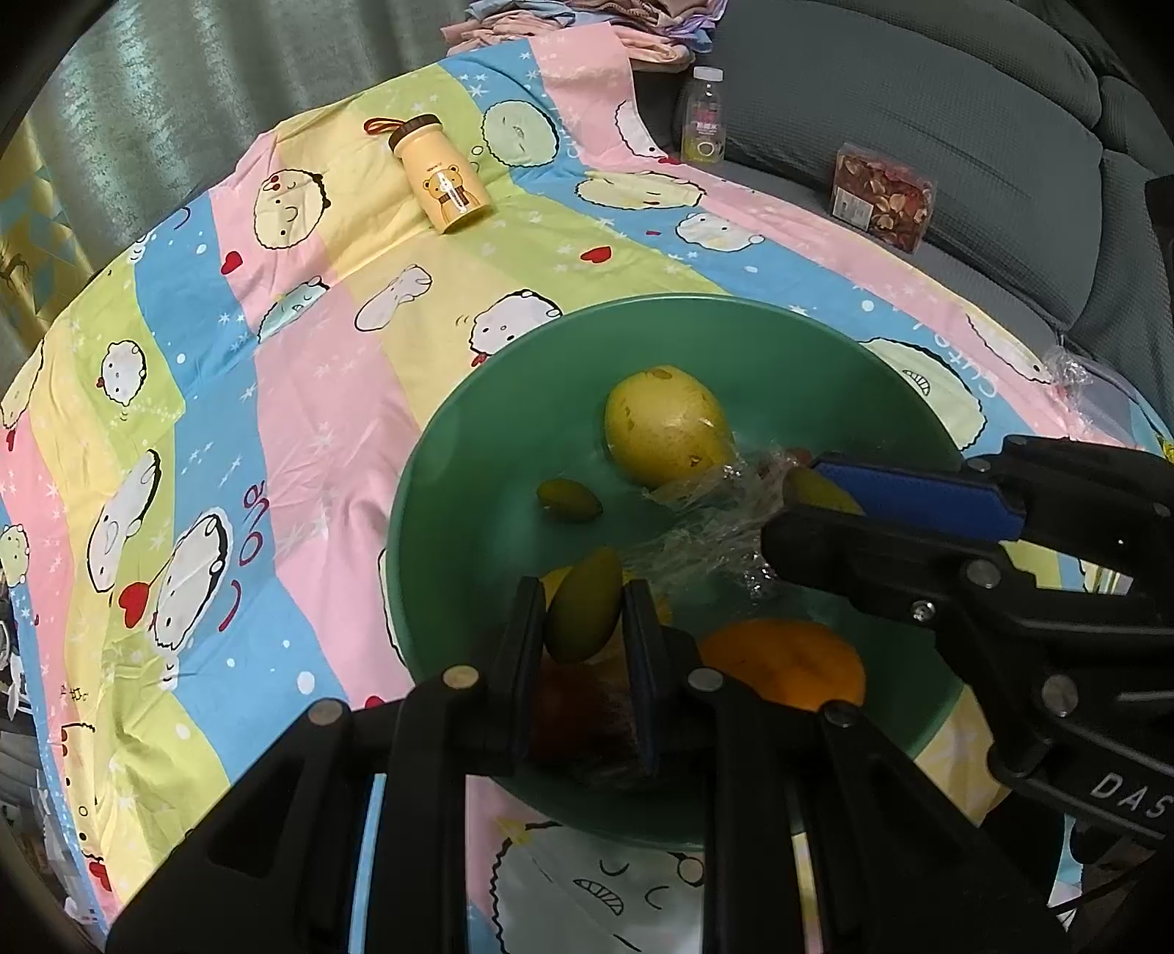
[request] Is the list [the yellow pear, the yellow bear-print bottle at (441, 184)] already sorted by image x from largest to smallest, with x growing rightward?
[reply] Yes
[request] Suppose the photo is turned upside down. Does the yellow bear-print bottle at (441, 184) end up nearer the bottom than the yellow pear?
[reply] Yes
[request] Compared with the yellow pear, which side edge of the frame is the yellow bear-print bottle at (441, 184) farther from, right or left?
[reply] Right
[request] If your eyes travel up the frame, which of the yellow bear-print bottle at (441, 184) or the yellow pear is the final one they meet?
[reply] The yellow bear-print bottle
